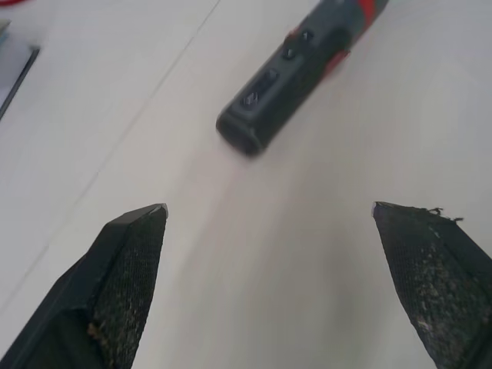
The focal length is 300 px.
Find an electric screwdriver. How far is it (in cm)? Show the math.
Pixel: (311, 50)
Opposite edges: (280, 46), (319, 81)
Apparent size = sqrt((319 - 280)**2 + (81 - 46)**2) = 52 px
Actual size ~ 3.2 cm
Depth = focal length * actual size / apparent size = 300 * 3.2 / 52 = 18.5 cm
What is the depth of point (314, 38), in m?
0.179
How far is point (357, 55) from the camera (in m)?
0.202
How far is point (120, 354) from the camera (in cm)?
6.5
